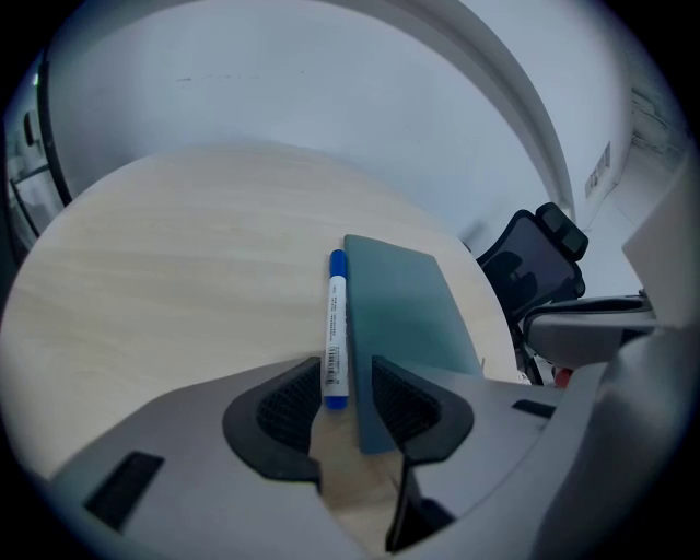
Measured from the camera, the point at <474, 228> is 100 centimeters away.
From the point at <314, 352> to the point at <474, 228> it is 134 centimeters.
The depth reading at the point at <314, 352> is 12 centimeters.
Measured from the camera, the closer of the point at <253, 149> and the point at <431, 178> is the point at <253, 149>.
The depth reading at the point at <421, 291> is 16 centimeters.
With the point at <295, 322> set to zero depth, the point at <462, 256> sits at 22 centimeters.
